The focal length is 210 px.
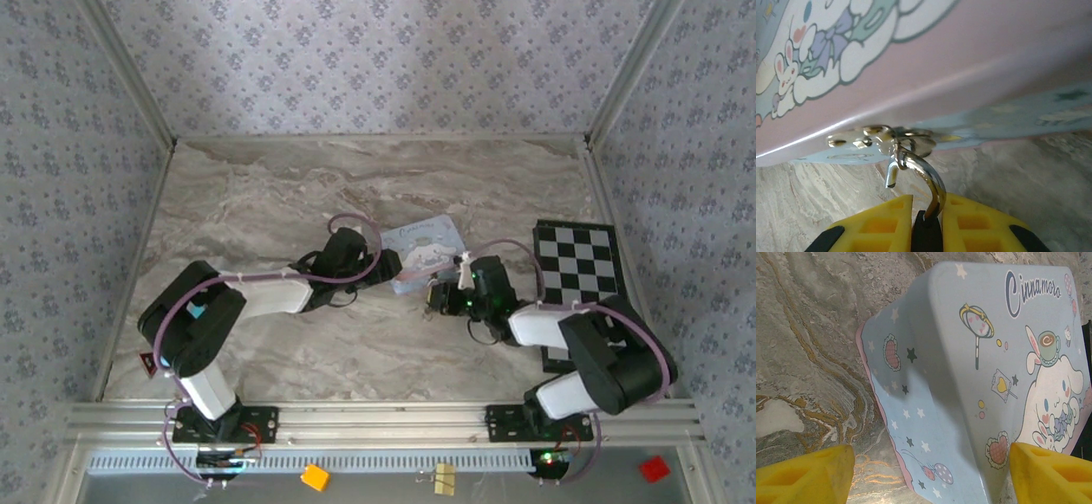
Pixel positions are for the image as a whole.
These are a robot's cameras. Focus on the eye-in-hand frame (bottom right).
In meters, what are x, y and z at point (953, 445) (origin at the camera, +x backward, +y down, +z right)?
(-0.082, 0.027, 0.012)

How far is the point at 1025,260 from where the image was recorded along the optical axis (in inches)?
11.82

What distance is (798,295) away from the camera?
11.0 cm

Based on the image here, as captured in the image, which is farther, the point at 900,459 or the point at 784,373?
the point at 900,459

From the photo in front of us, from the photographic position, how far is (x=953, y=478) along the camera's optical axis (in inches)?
3.59

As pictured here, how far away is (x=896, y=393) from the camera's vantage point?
0.347 feet

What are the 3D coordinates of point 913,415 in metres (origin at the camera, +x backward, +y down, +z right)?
(-0.100, 0.018, -0.005)

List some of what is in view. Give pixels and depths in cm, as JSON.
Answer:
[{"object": "light-blue tin", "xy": [966, 357], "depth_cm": 7.5}, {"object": "marble table", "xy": [803, 331], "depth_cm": 11.1}]

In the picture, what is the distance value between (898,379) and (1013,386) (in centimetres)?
5.4

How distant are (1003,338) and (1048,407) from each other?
61 mm

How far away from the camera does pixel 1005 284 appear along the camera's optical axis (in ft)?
0.312

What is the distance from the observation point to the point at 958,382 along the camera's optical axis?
0.236 feet

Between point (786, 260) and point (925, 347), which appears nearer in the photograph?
point (925, 347)

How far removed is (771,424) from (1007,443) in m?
0.112

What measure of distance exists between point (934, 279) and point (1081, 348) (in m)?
0.160

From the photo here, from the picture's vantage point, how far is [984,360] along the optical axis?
0.082 meters

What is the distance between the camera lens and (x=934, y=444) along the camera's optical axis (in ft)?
0.307
